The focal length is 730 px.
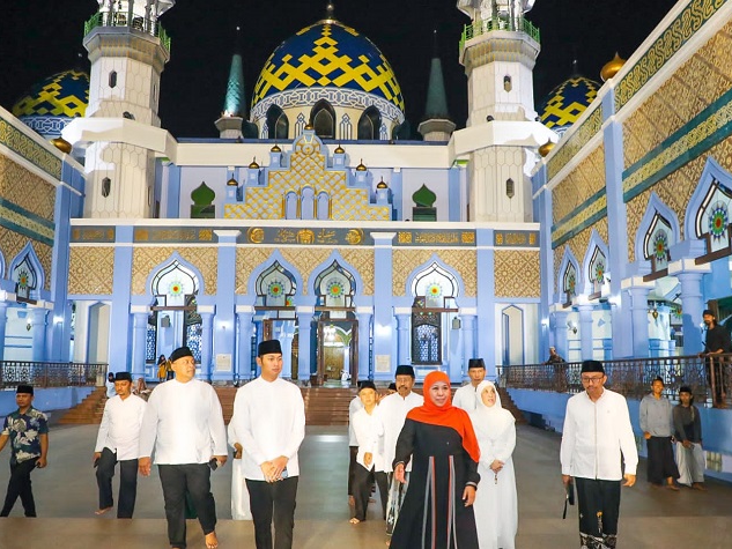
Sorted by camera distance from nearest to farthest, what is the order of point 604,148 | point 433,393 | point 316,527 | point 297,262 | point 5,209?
point 433,393 → point 316,527 → point 604,148 → point 5,209 → point 297,262

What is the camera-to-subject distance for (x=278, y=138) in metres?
21.0

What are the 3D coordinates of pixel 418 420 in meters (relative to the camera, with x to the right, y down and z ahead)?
(0.25, 0.70, 3.52)

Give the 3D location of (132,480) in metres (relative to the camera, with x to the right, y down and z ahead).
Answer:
(-1.63, 1.44, 5.13)

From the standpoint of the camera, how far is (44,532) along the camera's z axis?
14.9 ft

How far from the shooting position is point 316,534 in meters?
4.59

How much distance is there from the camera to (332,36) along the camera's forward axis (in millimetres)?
21785

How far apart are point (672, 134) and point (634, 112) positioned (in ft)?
4.57

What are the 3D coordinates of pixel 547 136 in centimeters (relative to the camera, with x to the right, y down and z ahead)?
(421, -319, 1687)

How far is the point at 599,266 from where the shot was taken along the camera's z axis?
486 inches

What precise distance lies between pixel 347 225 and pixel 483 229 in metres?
3.04

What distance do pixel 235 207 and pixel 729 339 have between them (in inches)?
463

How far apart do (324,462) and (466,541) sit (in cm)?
509

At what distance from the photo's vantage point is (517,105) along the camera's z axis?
684 inches

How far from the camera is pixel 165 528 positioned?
4686 mm

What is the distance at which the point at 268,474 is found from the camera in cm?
357

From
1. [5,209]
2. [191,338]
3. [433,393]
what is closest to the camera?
[433,393]

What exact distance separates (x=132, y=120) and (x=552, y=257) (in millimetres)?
10000

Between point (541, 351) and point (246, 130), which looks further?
point (246, 130)

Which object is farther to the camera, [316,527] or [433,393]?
[316,527]

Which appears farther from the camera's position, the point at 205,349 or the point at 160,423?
the point at 205,349

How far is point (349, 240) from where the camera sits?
16305mm

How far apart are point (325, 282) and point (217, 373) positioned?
3.19m
